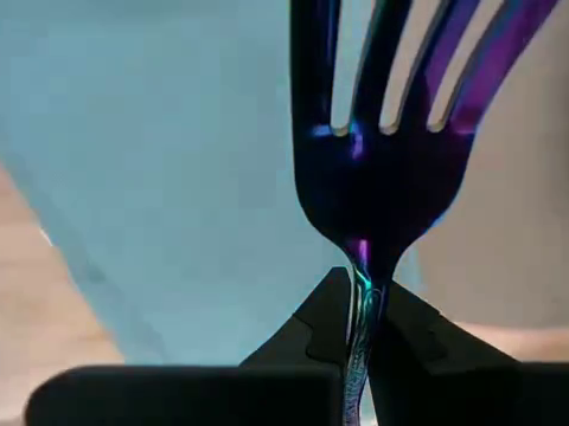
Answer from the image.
What's the camera-distance offset of the spot at column 251, row 108 beyond the spot at column 320, row 180?
[1] 1.3 cm
[2] 2.5 cm
[3] 4.6 cm
Answer:
[3]
What's the depth of the spot at column 103, row 337 in this frame?
[1] 35.7 cm
[2] 52.7 cm
[3] 16.3 cm
[4] 24.1 cm
Answer:
[3]
Looking at this photo, what's the depth of the spot at column 5, row 337?
[1] 15.9 cm
[2] 8.1 cm
[3] 31.2 cm
[4] 4.2 cm
Answer:
[1]
Does the spot at column 139, row 238 appear deeper in the image than the spot at column 301, row 178?
[1] No
[2] Yes
Answer:
[2]
